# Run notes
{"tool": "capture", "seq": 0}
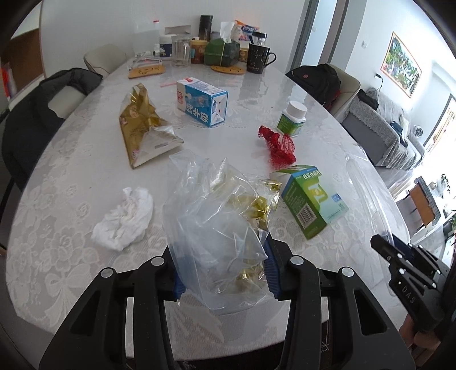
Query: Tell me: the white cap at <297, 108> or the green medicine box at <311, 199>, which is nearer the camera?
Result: The green medicine box is closest.
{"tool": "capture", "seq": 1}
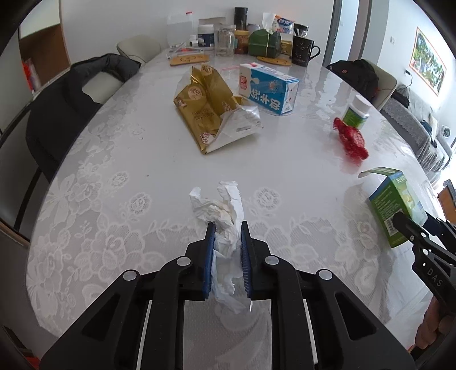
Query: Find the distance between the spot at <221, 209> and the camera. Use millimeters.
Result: The camera is 129 millimetres from the spot at <221, 209>.
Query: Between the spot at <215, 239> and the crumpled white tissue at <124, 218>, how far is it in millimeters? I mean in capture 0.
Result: About 126 millimetres apart.
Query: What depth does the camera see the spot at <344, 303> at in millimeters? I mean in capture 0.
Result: Approximately 46 millimetres.
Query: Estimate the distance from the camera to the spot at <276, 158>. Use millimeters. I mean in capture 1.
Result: 209 millimetres or so.
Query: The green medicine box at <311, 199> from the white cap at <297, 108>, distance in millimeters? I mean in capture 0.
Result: Just about 186 millimetres.
